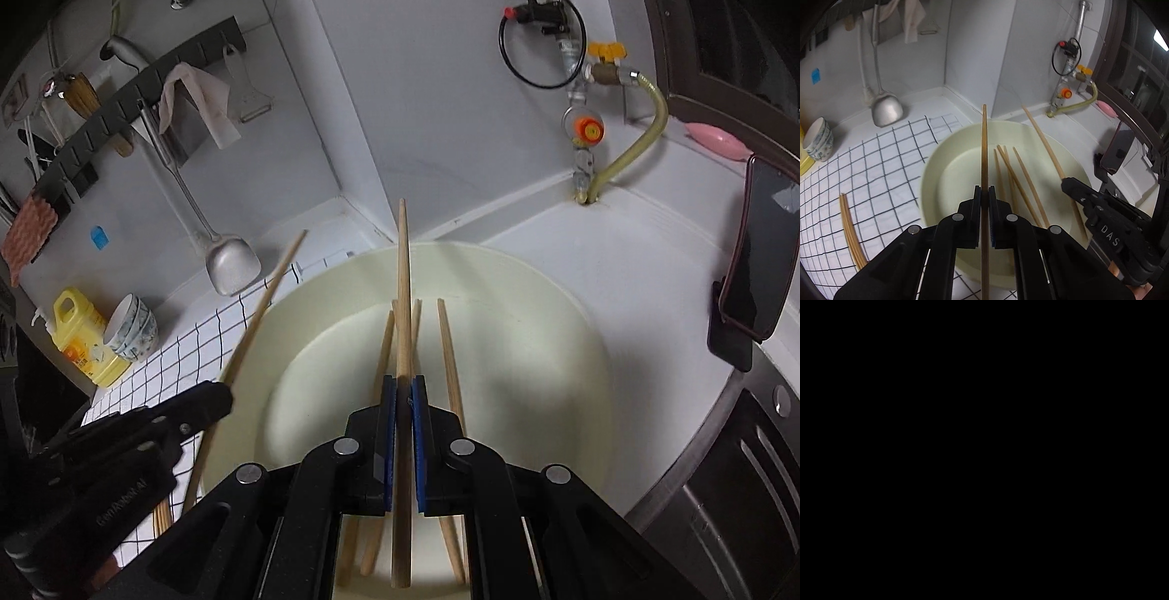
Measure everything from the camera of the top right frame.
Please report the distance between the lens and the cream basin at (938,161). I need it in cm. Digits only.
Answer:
22.2
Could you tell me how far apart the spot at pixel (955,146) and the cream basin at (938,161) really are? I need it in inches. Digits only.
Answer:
1.8
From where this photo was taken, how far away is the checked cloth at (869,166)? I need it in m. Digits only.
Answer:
0.243
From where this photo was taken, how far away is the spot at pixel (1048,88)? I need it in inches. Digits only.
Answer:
16.5
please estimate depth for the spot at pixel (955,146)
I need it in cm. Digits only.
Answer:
25.2
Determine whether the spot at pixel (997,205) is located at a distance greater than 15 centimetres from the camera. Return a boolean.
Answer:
false
